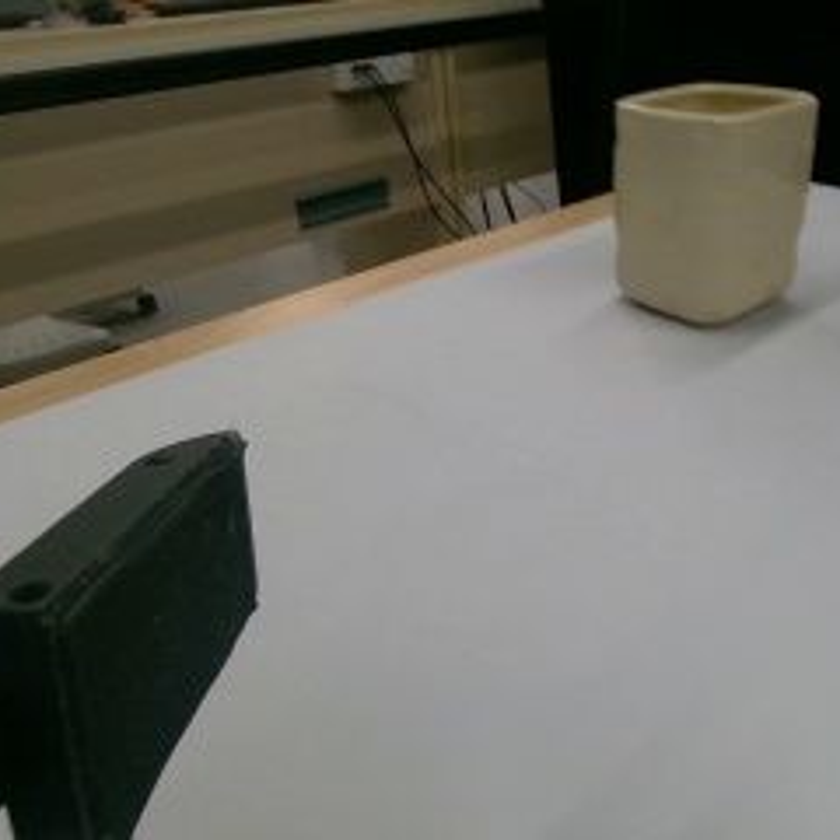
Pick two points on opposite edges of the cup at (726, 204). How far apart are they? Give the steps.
Actual size ≈ 9.4 cm
Edges: (617, 204), (803, 204)
Apparent size = 803 - 617 = 186 px
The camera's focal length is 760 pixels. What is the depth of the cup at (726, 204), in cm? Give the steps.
Depth = focal length * actual size / apparent size = 760 * 9.4 / 186 = 38.4 cm
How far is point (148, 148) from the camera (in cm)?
128.5
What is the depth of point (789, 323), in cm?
40.4
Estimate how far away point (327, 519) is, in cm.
28.6
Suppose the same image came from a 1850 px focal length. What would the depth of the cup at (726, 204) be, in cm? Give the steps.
Depth = focal length * actual size / apparent size = 1850 * 9.4 / 186 = 93.5 cm
